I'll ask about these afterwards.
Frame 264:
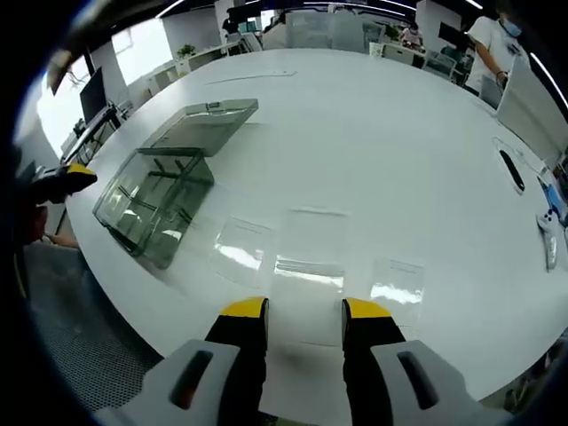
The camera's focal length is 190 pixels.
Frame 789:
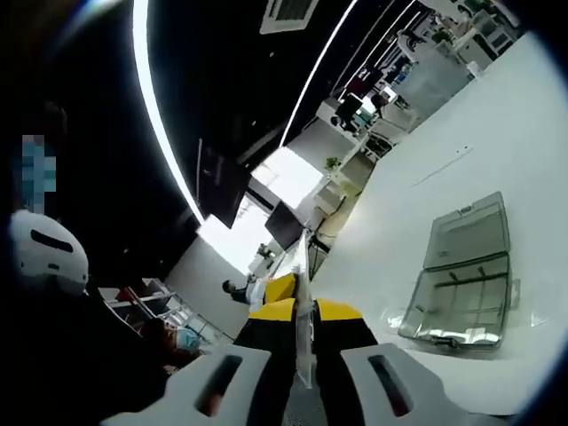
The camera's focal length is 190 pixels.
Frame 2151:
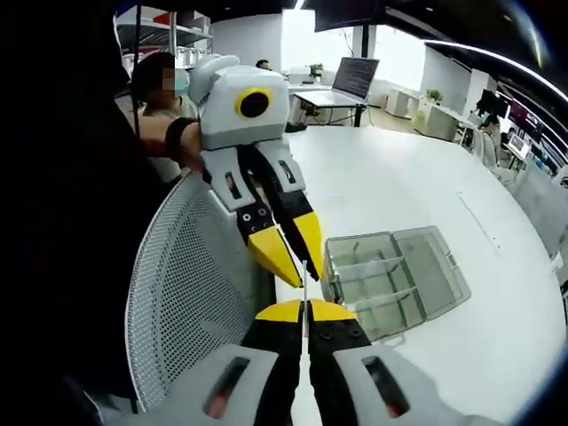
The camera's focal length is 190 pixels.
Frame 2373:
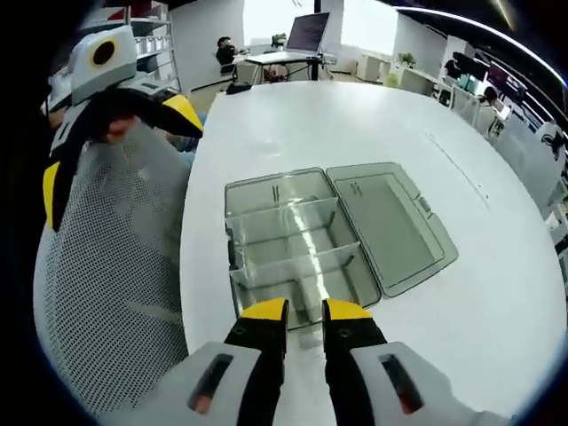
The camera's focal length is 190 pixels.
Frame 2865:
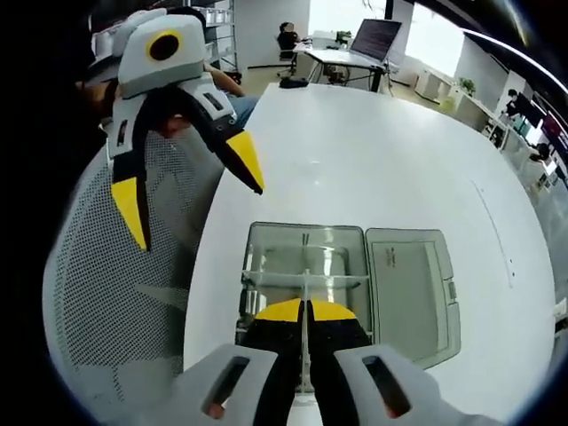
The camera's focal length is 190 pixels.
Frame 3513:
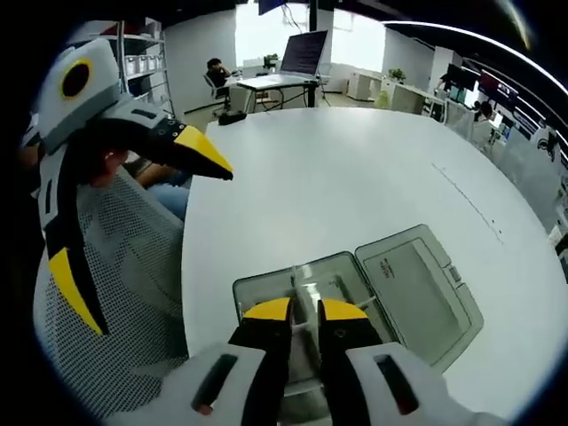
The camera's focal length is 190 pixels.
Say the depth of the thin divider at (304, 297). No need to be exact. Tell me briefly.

Approximately 15 centimetres.

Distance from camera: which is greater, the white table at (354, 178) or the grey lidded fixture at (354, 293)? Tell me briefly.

The white table, I'd say.

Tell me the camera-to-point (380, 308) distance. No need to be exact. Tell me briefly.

It's 14 centimetres away.

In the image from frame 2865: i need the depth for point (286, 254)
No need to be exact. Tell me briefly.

About 22 centimetres.

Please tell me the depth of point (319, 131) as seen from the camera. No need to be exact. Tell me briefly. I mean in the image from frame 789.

The depth is 569 centimetres.

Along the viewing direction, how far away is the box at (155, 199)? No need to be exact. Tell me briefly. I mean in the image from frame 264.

The depth is 19 centimetres.

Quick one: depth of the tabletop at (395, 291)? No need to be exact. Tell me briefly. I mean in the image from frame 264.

The camera is 12 centimetres from the tabletop at (395, 291).

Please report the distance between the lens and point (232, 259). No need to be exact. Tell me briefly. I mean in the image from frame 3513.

22 centimetres.

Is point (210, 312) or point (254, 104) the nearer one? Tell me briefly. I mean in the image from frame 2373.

Closer: point (210, 312)

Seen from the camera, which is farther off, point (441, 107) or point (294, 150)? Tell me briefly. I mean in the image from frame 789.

The farther one is point (294, 150).

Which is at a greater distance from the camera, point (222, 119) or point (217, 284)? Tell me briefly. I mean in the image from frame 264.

point (222, 119)

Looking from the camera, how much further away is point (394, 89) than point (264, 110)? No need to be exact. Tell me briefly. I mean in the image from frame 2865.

By about 245 centimetres.

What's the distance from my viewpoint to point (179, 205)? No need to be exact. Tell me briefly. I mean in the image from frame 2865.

Estimated at 23 centimetres.

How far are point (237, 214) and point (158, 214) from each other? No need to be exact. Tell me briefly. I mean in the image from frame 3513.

Roughly 12 centimetres in a straight line.

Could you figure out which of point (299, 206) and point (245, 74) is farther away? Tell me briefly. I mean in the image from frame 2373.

Point (245, 74) sits farther back.

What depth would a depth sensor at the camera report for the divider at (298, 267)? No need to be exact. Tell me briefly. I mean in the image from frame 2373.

16 centimetres from the camera.

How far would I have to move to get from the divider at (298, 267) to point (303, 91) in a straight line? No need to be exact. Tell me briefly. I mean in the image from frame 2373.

About 60 centimetres.

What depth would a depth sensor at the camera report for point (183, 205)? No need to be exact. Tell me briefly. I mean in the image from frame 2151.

Roughly 20 centimetres.

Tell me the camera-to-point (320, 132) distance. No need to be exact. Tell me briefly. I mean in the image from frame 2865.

Close to 37 centimetres.

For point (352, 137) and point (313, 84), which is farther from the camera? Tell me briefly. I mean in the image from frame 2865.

Point (313, 84), by depth.

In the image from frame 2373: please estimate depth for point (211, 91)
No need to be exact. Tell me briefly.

The depth is 313 centimetres.

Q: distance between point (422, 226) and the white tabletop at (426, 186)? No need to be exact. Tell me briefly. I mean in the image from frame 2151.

That's roughly 18 centimetres.

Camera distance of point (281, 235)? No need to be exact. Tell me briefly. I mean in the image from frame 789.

Its depth is about 115 centimetres.

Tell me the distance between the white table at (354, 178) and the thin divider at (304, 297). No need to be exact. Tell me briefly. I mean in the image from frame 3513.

Approximately 25 centimetres.

